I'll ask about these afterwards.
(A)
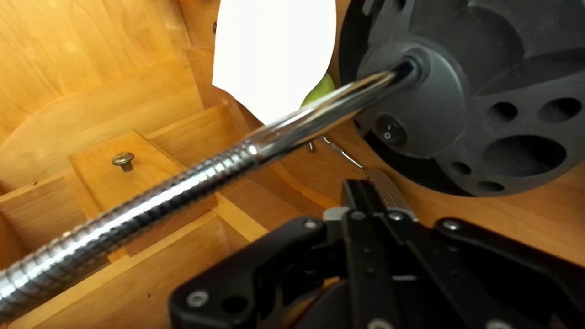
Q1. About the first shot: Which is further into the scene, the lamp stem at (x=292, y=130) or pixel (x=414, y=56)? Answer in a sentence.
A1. Pixel (x=414, y=56) is deeper.

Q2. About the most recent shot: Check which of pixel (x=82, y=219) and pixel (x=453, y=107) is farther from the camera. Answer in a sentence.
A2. The more distant is pixel (x=82, y=219).

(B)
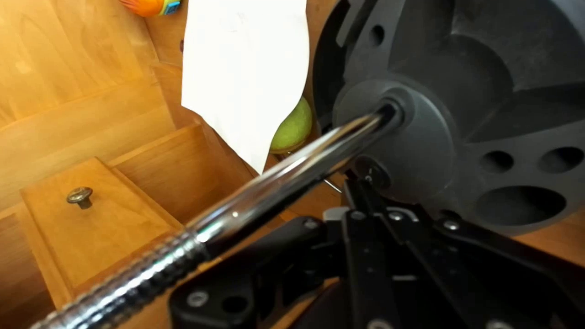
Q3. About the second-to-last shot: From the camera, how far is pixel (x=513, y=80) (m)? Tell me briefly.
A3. Close to 0.163 m.

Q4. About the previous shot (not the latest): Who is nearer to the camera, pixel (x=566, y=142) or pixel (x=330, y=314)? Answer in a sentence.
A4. Pixel (x=330, y=314) is closest.

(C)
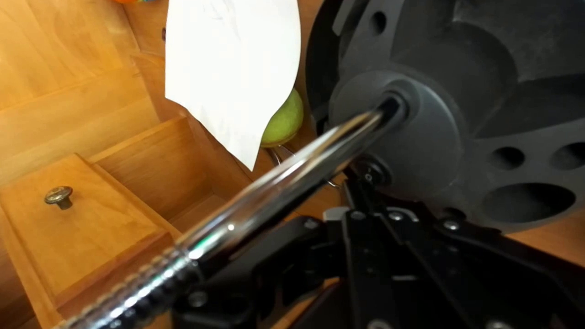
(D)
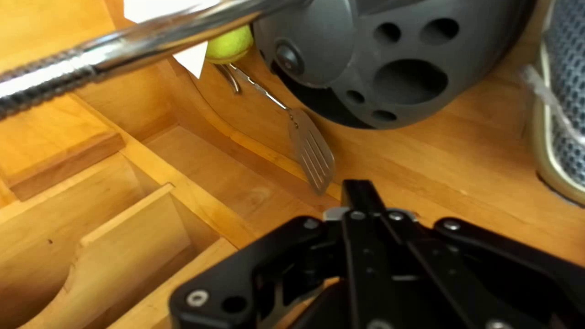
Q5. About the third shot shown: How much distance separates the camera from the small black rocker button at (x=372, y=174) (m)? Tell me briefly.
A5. About 0.167 m.

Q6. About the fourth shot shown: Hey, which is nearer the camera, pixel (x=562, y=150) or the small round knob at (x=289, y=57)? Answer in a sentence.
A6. Pixel (x=562, y=150) is nearer the lens.

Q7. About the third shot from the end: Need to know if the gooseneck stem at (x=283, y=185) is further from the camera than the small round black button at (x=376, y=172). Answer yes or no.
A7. No

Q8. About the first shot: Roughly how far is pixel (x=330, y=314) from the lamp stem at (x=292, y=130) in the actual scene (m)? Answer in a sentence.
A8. They're about 0.068 m apart.

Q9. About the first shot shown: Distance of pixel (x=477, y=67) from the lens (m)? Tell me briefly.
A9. About 0.165 m.

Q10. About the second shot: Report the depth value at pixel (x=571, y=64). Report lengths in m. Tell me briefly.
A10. Somewhere near 0.152 m.

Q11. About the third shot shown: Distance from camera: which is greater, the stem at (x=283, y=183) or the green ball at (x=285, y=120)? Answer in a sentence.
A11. The green ball sits farther back.

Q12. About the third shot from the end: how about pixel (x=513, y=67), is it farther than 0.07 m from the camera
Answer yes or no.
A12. Yes

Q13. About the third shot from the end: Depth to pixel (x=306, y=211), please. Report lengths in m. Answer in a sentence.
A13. It's roughly 0.432 m from the lens.

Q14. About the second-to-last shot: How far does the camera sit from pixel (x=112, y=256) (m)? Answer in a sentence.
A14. Pixel (x=112, y=256) sits about 0.245 m away.

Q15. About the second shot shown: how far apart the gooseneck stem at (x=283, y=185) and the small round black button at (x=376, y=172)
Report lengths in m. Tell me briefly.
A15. Just about 0.078 m.

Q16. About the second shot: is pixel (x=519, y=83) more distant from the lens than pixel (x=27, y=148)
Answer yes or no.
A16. No

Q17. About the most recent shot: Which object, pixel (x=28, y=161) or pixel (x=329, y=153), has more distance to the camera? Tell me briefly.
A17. Probably pixel (x=329, y=153).

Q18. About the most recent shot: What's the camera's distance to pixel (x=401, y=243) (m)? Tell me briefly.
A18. 0.108 m or so.

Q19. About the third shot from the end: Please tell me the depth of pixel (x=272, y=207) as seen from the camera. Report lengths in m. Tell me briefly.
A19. 0.108 m.

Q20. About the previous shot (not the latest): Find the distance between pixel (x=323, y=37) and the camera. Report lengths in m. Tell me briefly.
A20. About 0.183 m from the camera.

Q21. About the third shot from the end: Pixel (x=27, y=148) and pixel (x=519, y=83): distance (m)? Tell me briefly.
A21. Just about 0.543 m.

